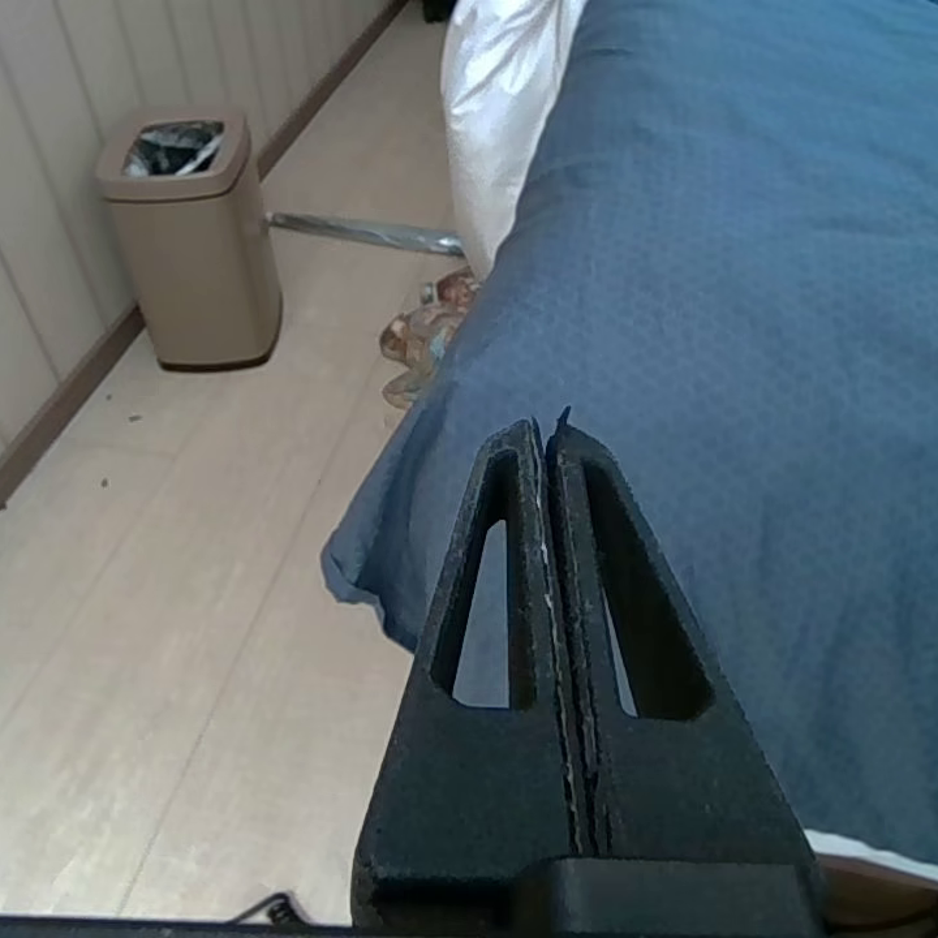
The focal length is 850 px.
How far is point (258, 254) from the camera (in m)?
1.004
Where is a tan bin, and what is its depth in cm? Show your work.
Pixel: (190, 226)
Edge pixels: (163, 108), (214, 369)
Apparent span = √((214 - 163)² + (369 - 108)²) = 266 px
Physical span ≈ 31.3 cm
Distance from the camera = focal length × physical span / apparent span = 850 × 31.3 / 266 = 100.0 cm
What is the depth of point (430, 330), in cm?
105.5
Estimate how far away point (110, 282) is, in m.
1.017
